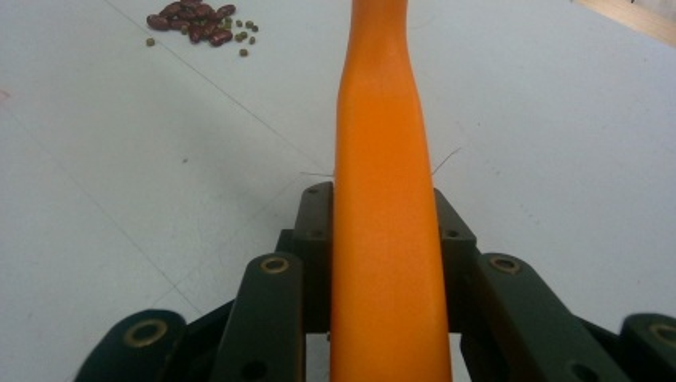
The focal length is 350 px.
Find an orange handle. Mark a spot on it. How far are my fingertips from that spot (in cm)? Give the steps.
Where the fingertips would meet: pixel (364, 210), depth: about 11.2 cm
Orange handle: pixel (388, 300), depth: about 6.8 cm
Forward = object depth - fingertip depth = 6.8 - 11.2 = -4.4 cm
Right of the fingertips: about 0.1 cm
Down from the fingertips: about 1.5 cm
Distance = sqrt(forward^2 + right^2 + down^2) = sqrt((-4.4)^2 + 0.1^2 + 1.5^2) = 4.6 cm
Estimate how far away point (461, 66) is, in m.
0.250
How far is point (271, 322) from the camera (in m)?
0.056
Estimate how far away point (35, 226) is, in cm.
15.8
